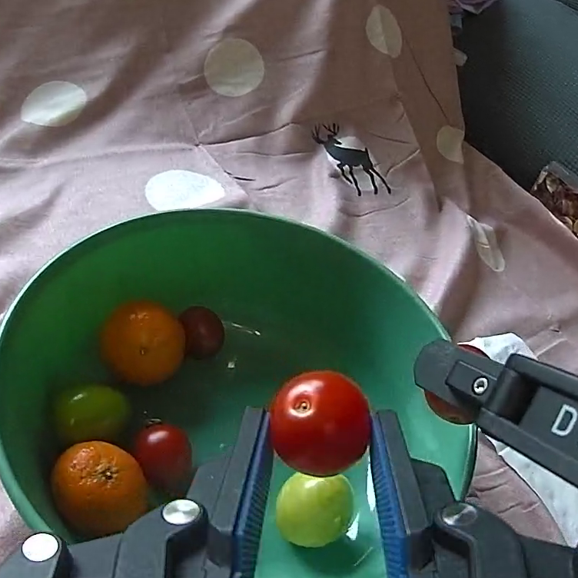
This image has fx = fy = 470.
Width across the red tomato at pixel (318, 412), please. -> 2.5 cm
